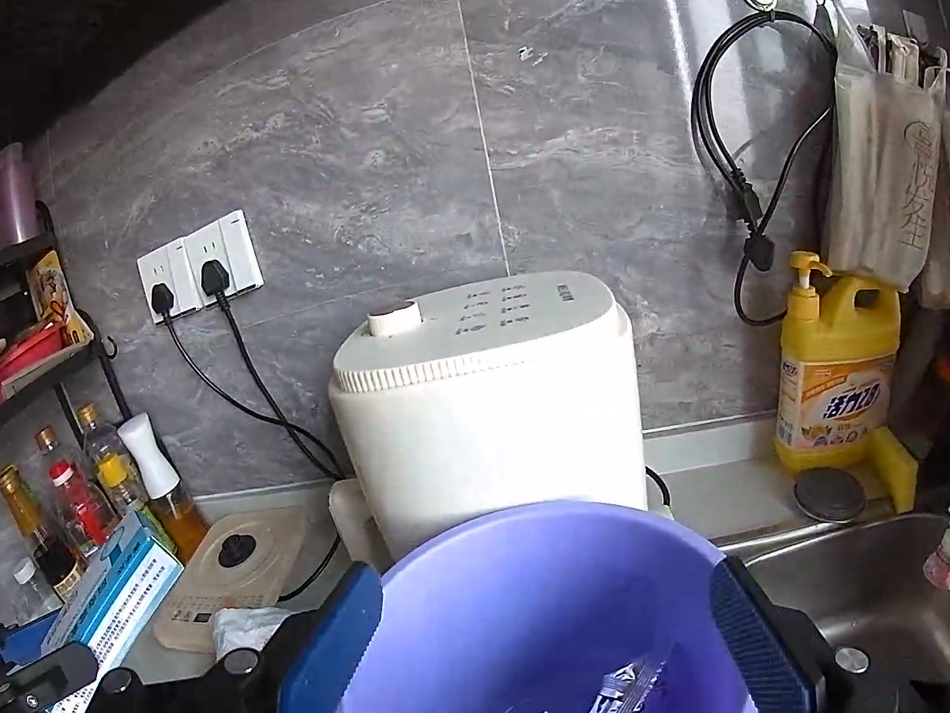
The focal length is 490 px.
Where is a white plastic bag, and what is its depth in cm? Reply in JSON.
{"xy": [888, 118], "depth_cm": 30.0}
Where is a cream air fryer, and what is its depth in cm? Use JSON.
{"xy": [484, 397], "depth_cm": 25.5}
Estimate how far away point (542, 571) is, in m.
0.283
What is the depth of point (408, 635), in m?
0.242
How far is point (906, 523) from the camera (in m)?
0.408
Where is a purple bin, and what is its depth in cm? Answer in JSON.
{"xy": [505, 621], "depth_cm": 29.3}
